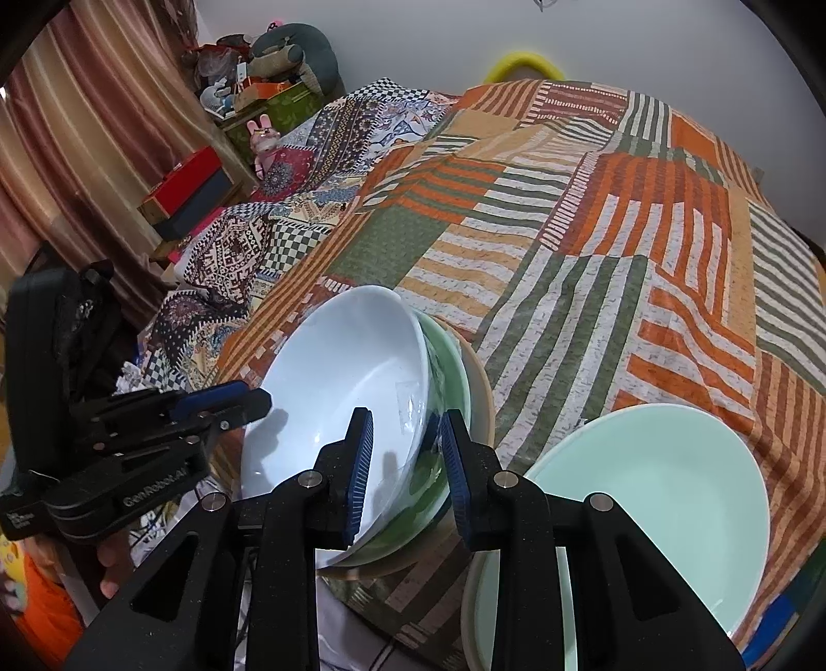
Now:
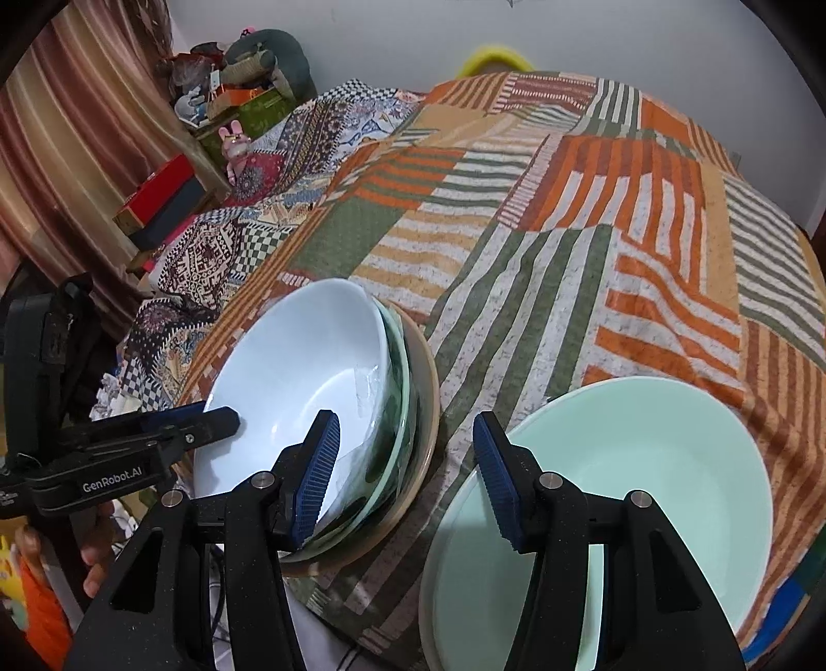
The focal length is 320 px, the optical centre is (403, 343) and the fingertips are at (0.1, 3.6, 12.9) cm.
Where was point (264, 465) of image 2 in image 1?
[306, 463]
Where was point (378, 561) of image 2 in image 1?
[421, 563]
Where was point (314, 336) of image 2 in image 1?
[352, 340]
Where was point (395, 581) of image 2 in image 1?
[436, 582]
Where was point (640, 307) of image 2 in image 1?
[669, 339]
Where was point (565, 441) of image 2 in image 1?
[596, 460]
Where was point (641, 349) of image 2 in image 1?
[667, 378]
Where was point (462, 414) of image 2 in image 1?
[505, 429]
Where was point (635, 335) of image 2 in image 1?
[662, 364]
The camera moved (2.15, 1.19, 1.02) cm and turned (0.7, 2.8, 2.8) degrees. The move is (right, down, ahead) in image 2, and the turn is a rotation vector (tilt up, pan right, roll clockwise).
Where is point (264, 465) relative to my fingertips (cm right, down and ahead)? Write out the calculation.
In image 1: (306, 463)
Lens distortion: too large to triangulate
Estimated depth ≈ 17.2 cm
Right of the camera ≈ -8.5 cm
Down from the camera ≈ 7.5 cm
Offset = (right, down, depth) - fingertips = (-8.5, 7.5, 17.2) - (0.1, 3.6, 12.9) = (-8.6, 3.9, 4.3) cm
Is that point where the fingertips would close? no
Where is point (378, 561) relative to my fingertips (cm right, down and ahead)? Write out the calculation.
In image 1: (421, 563)
Lens distortion: too large to triangulate
Estimated depth ≈ 13.3 cm
Right of the camera ≈ -1.3 cm
Down from the camera ≈ 11.0 cm
Offset = (right, down, depth) - fingertips = (-1.3, 11.0, 13.3) - (0.1, 3.6, 12.9) = (-1.4, 7.4, 0.4) cm
Is that point where the fingertips would close? no
